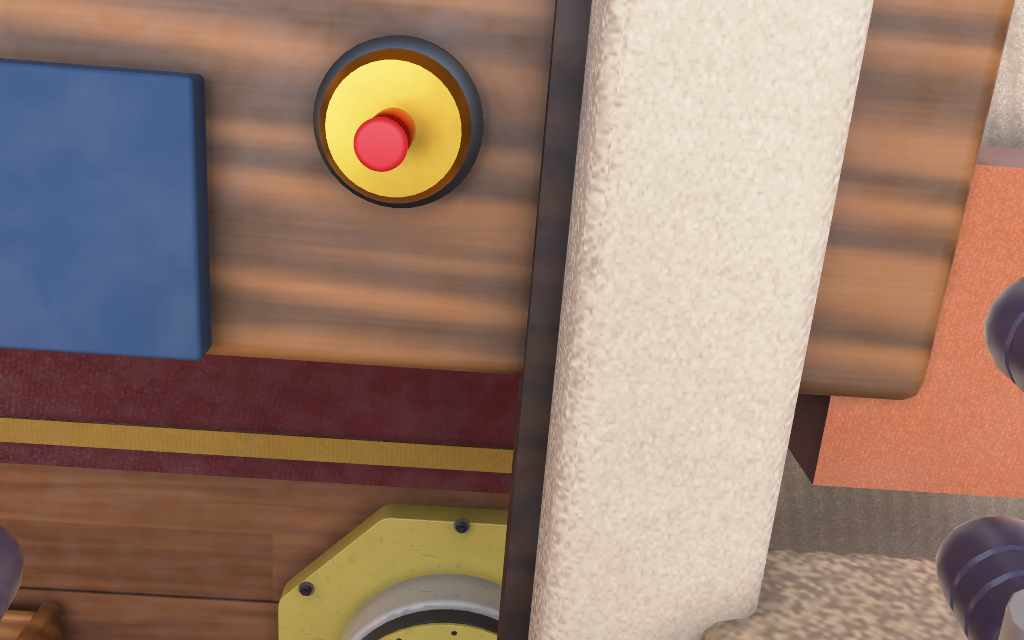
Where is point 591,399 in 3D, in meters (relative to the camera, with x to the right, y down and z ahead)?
(0.046, 0.046, 0.528)

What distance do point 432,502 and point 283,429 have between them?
0.265m

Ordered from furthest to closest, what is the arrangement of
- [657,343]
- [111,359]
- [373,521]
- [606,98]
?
[373,521], [111,359], [657,343], [606,98]

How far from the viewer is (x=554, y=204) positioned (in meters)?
0.571

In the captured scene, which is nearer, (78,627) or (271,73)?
(271,73)

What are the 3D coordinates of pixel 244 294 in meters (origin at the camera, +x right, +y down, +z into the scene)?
(-0.177, -0.017, 0.607)

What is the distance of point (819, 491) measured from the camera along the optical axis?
0.842 m

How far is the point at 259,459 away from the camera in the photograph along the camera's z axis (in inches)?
55.62

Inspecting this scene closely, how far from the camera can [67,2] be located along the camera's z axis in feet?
1.795

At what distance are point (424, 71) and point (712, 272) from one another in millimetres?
199

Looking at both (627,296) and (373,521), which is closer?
(627,296)

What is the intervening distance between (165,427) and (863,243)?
43.76 inches

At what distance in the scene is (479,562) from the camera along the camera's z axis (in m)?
1.456

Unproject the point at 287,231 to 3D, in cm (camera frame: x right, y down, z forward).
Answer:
(-14.6, -5.7, 59.4)

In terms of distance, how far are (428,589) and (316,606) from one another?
0.198 meters

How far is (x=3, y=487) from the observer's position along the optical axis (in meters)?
1.451

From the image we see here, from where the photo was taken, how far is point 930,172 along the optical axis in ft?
1.930

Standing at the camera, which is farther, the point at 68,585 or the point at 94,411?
the point at 68,585

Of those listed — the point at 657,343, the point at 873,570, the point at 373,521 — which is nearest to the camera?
the point at 657,343

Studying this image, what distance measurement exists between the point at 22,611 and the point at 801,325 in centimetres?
145.0

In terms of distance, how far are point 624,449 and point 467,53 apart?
258mm

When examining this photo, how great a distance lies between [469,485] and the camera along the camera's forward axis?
1.433m

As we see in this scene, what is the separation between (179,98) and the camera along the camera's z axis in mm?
539
